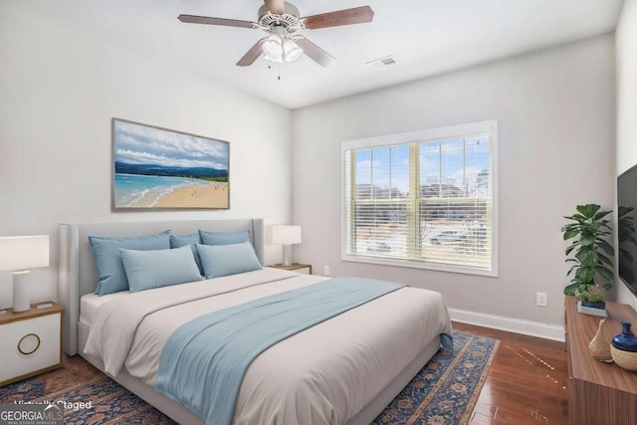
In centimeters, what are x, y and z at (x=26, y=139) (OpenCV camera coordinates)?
(-235, -59, 268)

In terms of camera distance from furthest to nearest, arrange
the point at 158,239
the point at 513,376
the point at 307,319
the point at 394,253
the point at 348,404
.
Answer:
the point at 394,253 > the point at 158,239 > the point at 513,376 > the point at 307,319 > the point at 348,404

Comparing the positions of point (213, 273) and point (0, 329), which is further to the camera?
point (213, 273)

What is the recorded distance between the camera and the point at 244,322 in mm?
1926

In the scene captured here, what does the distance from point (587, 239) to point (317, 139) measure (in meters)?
3.40

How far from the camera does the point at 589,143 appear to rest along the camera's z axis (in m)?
3.04

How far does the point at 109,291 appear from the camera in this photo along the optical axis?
2.79m

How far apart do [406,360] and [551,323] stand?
6.62 feet

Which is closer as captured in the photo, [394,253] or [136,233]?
[136,233]

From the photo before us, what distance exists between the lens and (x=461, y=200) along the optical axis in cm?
377

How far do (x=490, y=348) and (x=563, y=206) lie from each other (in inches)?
59.9

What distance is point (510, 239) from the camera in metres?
3.45

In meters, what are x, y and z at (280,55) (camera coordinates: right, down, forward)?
(-0.28, -1.16, 2.45)

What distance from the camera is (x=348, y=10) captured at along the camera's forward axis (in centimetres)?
206

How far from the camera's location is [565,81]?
3.14 meters

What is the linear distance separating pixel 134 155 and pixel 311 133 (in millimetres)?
2475

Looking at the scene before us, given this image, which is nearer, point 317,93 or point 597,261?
point 597,261

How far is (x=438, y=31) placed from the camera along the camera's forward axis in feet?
9.55

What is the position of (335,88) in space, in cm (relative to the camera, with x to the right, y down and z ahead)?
(22, -161, 429)

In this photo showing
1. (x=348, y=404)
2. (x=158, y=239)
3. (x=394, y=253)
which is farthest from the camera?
(x=394, y=253)

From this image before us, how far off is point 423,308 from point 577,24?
2730mm

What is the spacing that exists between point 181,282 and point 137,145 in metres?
1.48

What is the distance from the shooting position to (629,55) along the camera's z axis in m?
2.35
